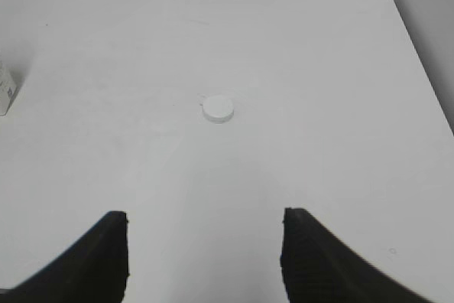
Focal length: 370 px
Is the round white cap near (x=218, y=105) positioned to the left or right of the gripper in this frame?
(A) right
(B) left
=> A
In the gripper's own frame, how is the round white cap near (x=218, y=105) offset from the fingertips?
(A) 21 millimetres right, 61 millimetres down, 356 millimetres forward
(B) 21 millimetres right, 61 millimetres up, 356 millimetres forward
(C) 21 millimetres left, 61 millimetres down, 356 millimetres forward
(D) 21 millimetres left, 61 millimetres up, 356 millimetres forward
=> A
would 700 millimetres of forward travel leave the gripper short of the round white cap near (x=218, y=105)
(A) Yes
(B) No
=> B
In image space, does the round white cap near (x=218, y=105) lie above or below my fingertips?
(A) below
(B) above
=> B
